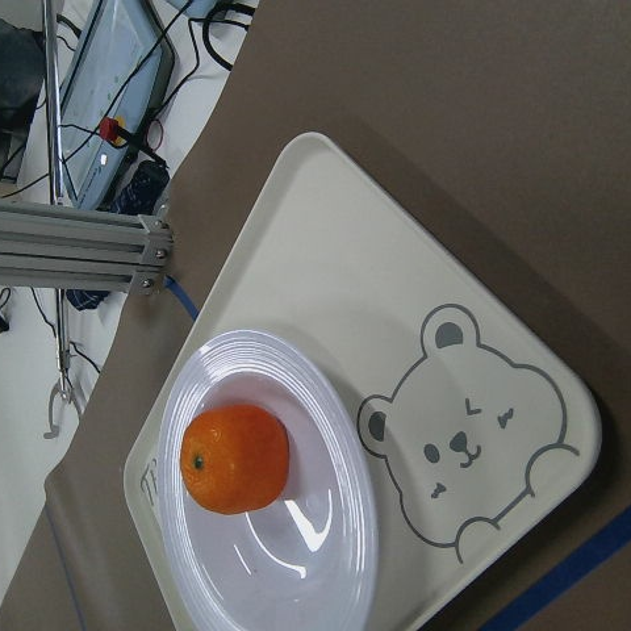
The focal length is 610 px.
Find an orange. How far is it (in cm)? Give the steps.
Pixel: (234, 447)
Edge pixels: (180, 459), (288, 459)
Span in the image = 288 − 180 = 108 px
Physical span ≈ 7.0 cm
Depth = focal length × physical span ÷ span in the image = 610 × 7.0 ÷ 108 = 39.5 cm
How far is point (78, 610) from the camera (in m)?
0.669
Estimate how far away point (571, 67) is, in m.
0.272
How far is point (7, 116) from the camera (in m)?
1.216
